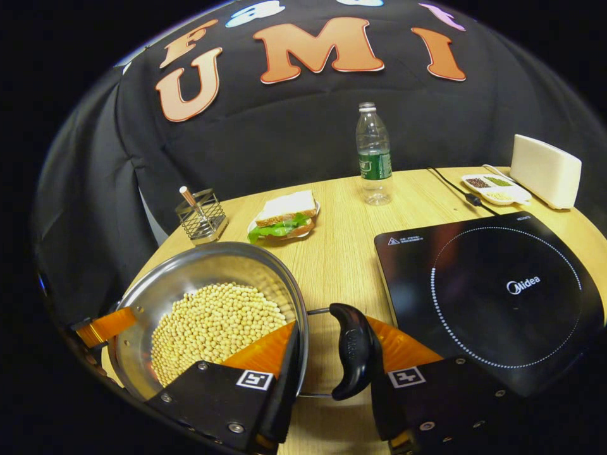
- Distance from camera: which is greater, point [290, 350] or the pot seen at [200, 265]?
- It's the pot seen at [200, 265].
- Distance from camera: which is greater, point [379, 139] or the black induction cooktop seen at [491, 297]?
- It's point [379, 139].
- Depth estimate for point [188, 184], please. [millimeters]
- It's about 722 millimeters away.
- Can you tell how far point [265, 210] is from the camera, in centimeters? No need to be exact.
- Roughly 41 centimeters.
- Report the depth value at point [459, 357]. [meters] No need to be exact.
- Estimated at 0.05 meters.
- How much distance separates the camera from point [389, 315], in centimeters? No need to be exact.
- It's 18 centimeters away.
